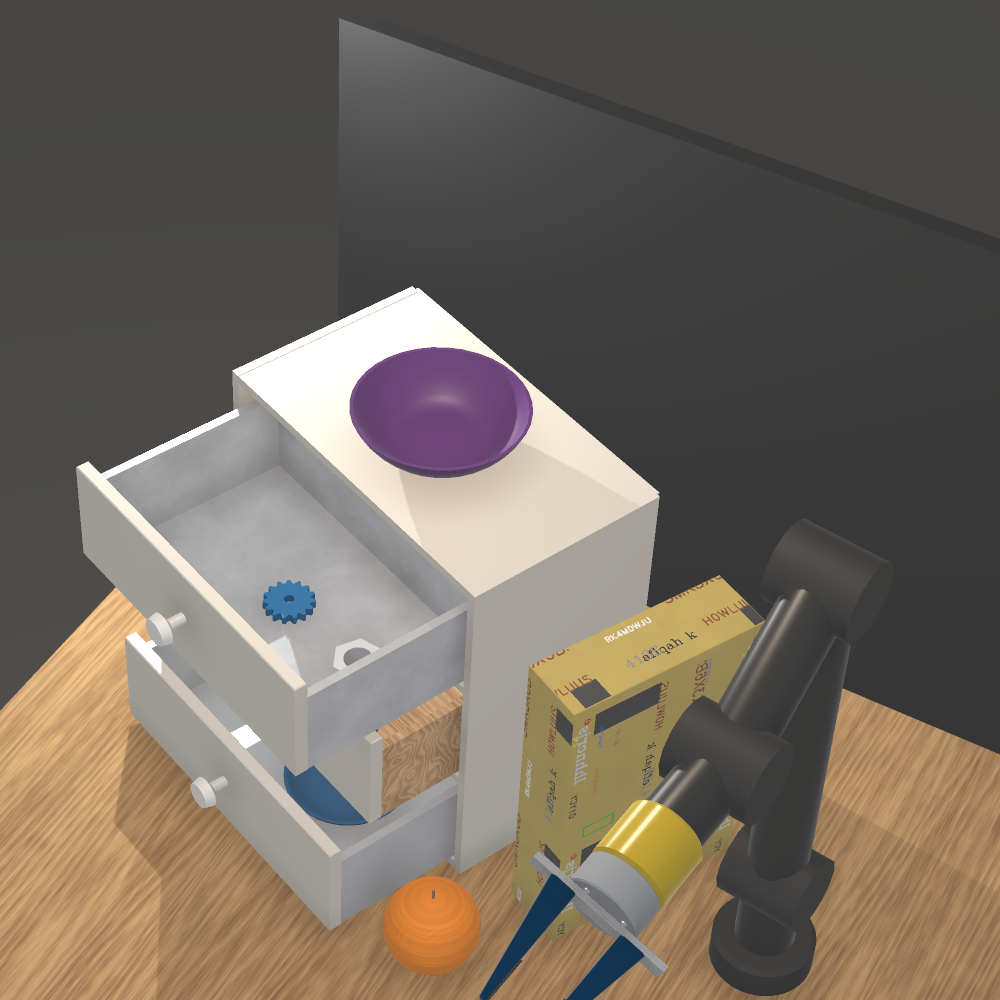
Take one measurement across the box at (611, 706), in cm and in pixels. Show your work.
True span ~ 25.5 cm
Opposite edges: (518, 804), (729, 585)
Span in the image = sqrt((729 - 518)**2 + (804 - 585)**2) = 304 px
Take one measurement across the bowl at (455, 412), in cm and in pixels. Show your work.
True span ~ 15.0 cm
Opposite edges: (349, 412), (532, 412)
Span in the image = 532 - 349 = 183 px
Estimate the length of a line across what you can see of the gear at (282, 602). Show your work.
True span ~ 4.4 cm
Opposite edges: (262, 602), (315, 602)
Span in the image = 315 - 262 = 53 px
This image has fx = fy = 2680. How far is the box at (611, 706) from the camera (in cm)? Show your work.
Depth = focal length * true span / span in the image = 2680 * 25.5 / 304 = 224.8 cm
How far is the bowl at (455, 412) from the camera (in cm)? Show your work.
Depth = focal length * true span / span in the image = 2680 * 15.0 / 183 = 219.7 cm
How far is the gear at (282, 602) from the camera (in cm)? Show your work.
Depth = focal length * true span / span in the image = 2680 * 4.4 / 53 = 222.5 cm
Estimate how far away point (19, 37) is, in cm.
453.2
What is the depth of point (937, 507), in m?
2.576
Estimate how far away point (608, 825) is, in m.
2.227
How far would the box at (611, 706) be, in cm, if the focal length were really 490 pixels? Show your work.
Depth = focal length * true span / span in the image = 490 * 25.5 / 304 = 41.1 cm
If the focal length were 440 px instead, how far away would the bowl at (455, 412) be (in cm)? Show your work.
Depth = focal length * true span / span in the image = 440 * 15.0 / 183 = 36.1 cm
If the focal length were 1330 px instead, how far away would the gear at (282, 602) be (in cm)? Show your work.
Depth = focal length * true span / span in the image = 1330 * 4.4 / 53 = 110.4 cm
